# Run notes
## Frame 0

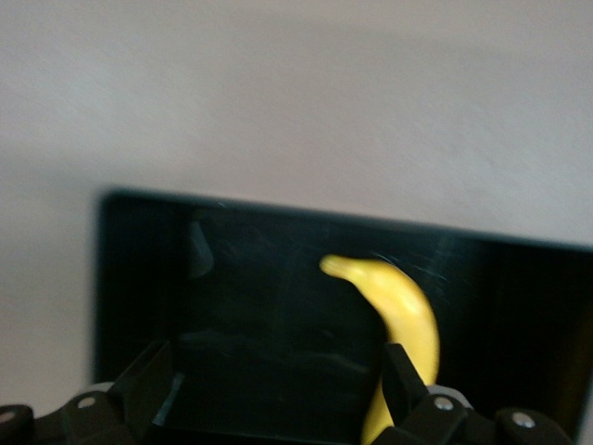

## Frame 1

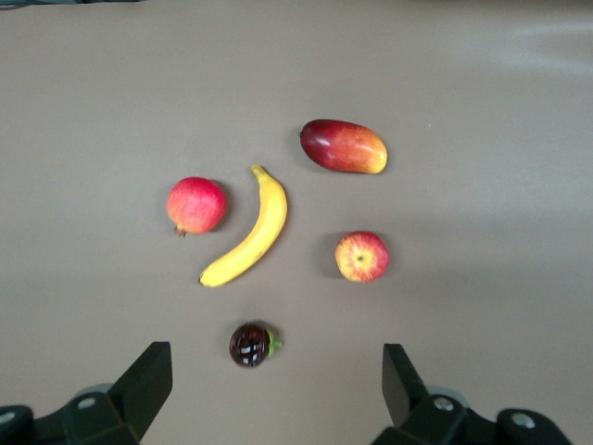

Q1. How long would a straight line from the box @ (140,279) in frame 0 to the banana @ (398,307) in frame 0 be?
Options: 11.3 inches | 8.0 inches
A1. 8.0 inches

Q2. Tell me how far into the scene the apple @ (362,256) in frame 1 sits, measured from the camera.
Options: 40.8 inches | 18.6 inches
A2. 18.6 inches

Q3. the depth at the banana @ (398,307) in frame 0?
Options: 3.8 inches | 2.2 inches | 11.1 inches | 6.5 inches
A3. 11.1 inches

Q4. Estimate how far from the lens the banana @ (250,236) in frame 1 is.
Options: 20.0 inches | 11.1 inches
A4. 20.0 inches

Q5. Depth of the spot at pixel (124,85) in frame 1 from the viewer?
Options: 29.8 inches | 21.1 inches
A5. 21.1 inches

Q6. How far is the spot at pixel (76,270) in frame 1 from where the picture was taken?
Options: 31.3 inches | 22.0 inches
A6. 22.0 inches

